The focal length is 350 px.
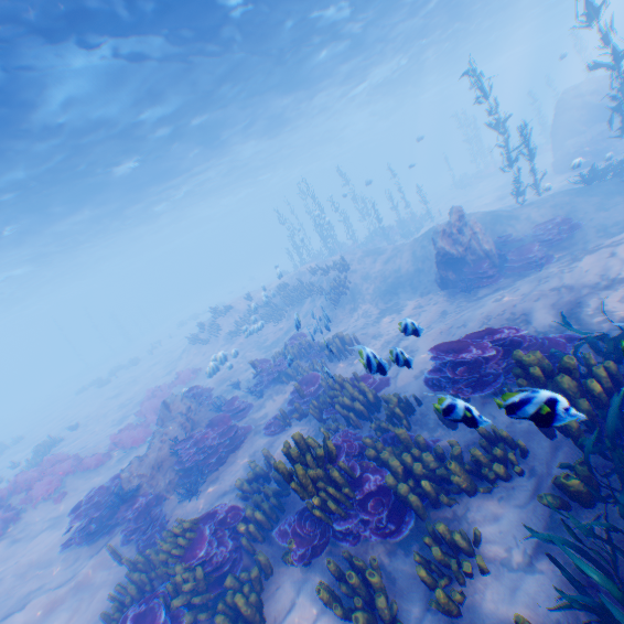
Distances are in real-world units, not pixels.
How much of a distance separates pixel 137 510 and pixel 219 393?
24.0ft

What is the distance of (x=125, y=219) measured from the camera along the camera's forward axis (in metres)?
35.2

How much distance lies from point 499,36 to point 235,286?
1932 inches

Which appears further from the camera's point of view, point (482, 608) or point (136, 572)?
point (136, 572)

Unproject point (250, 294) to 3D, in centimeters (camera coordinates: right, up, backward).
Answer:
(-417, 113, -2428)

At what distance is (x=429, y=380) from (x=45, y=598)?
10513mm

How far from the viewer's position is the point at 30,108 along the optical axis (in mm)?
12609

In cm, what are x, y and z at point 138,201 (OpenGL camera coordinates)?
(-1505, 956, -3108)

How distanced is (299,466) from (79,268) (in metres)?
54.7

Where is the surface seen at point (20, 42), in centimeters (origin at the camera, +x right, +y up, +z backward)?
(-789, 729, -984)

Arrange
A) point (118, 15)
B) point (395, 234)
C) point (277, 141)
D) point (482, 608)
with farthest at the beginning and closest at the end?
point (277, 141), point (395, 234), point (118, 15), point (482, 608)

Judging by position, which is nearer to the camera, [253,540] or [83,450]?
[253,540]

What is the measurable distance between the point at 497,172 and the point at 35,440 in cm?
4651

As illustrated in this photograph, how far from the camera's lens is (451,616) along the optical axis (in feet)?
13.7

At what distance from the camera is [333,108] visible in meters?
34.4

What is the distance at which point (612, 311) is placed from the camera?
614cm

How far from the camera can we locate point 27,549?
10.6 meters

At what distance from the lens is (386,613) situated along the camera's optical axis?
4478 millimetres

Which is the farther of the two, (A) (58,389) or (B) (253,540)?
(A) (58,389)

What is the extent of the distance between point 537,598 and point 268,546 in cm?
473

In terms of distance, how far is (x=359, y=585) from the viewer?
483cm

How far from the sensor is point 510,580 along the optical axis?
162 inches

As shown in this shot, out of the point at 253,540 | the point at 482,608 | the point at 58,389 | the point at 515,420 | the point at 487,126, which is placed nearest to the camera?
the point at 482,608
